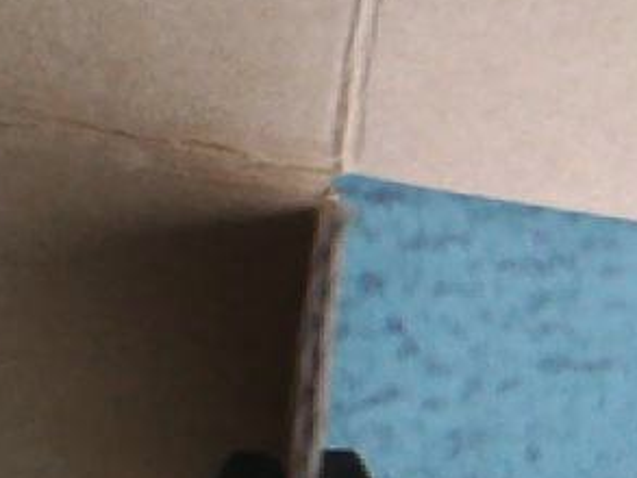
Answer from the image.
How much distance lies between the surface at (527, 14) and the surface at (42, 101), point to point? Give it in m. A rough figure will do.
Answer:
Approximately 0.08 m
Range to the surface at (205, 333)? Give it in m. A rough figure will do.
Answer:
Approximately 0.17 m
Need the farther of the surface at (383, 355) and the surface at (42, 101) from the camera.
Answer:
The surface at (383, 355)
